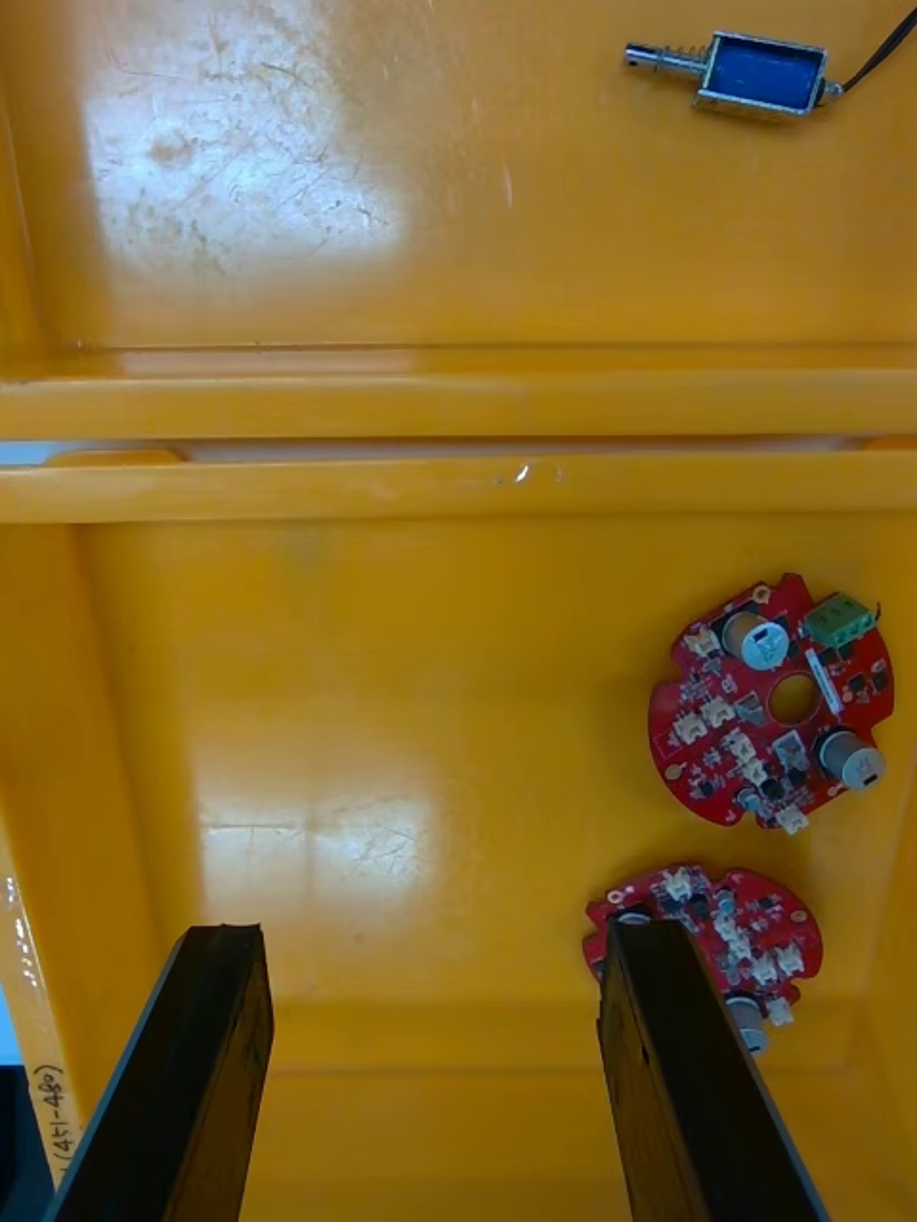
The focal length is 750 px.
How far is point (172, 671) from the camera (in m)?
0.274
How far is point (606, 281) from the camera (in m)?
0.229
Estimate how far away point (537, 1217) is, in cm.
29.4
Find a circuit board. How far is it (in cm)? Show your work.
Location: (717, 739)
Endpoints: (715, 821), (818, 603)
Apparent span = sqrt((818 - 715)^2 + (821 - 603)^2) = 241 px
Real span ≈ 8.7 cm
Depth = focal length * real span / apparent span = 750 * 8.7 / 241 = 27.1 cm
